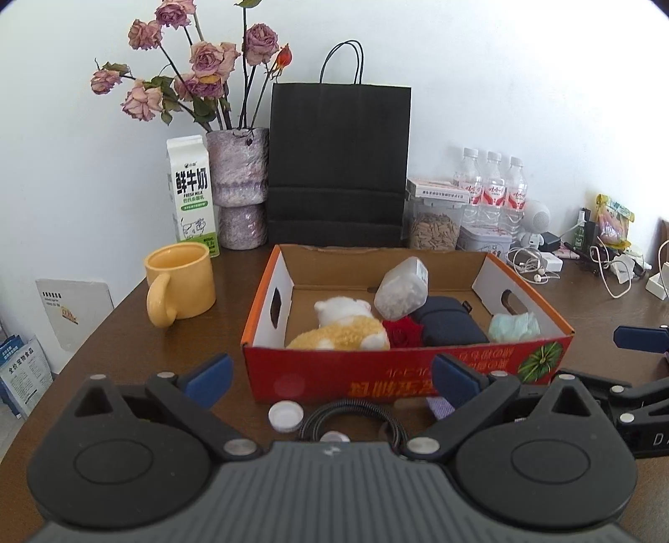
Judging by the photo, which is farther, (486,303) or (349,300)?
(486,303)

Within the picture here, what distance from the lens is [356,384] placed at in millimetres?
255

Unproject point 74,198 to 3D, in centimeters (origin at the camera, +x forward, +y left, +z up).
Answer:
(65.0, 74.9, 23.5)

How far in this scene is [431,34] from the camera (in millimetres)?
498

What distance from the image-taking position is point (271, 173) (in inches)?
21.42

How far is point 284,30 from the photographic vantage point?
0.502 meters

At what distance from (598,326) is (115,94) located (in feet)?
3.753

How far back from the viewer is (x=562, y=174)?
2.031ft

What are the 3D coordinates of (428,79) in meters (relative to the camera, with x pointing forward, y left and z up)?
(0.548, -0.205, 0.427)

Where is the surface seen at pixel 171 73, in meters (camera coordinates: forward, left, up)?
(0.523, 0.365, 0.467)

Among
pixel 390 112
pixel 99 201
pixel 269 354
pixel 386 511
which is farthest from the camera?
pixel 99 201

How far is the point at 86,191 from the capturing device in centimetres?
64.4

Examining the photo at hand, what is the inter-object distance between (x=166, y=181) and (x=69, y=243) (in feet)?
1.465

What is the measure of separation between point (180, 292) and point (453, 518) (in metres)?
0.391

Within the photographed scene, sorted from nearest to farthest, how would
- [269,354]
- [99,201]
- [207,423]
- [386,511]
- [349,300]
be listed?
1. [386,511]
2. [207,423]
3. [269,354]
4. [349,300]
5. [99,201]

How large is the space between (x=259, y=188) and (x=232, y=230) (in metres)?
0.102

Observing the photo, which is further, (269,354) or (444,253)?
(444,253)

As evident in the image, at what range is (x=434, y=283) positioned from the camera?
46.8 centimetres

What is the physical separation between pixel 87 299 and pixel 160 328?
72.2 cm

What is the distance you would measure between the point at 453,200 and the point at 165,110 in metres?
0.522

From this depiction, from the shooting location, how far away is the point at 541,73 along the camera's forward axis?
1.671ft

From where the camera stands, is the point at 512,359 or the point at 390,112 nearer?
the point at 512,359

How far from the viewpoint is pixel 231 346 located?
34.3 cm
